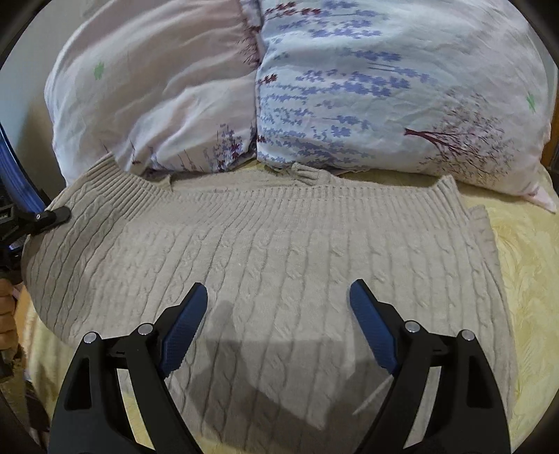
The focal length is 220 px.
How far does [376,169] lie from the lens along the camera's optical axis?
0.641ft

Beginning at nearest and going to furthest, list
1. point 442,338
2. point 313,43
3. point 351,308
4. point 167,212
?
1. point 442,338
2. point 351,308
3. point 313,43
4. point 167,212

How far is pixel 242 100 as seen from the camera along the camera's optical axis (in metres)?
0.207

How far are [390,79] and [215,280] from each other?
0.659ft

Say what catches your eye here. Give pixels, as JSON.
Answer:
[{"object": "yellow bedspread", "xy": [523, 264]}]

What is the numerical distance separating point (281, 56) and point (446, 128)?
0.528 ft

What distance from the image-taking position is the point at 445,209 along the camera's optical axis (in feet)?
0.455

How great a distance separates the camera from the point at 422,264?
11.8 centimetres

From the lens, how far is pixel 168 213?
196 mm

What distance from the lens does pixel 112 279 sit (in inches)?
5.32

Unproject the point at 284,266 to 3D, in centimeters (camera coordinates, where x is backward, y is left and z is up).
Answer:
(-13.5, -0.3, -2.5)

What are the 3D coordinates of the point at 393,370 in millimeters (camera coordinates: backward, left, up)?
(-56, -41, -51)

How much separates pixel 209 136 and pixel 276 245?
15.4cm

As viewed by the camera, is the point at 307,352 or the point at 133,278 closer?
the point at 307,352

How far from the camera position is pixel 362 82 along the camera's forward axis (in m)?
0.137

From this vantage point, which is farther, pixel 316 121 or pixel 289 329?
pixel 316 121

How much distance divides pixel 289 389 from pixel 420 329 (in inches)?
2.72

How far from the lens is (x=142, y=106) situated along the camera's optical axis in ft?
0.655
